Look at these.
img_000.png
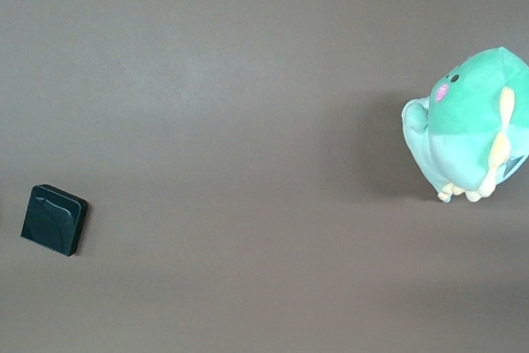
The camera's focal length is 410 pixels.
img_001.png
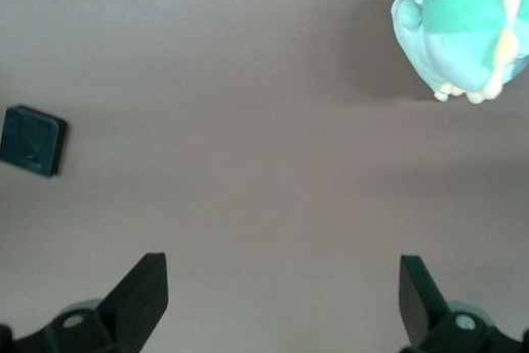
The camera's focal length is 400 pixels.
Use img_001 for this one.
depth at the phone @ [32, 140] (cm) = 52.1
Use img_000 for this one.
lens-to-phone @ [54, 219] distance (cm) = 55.7
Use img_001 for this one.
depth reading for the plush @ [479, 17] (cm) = 30.7
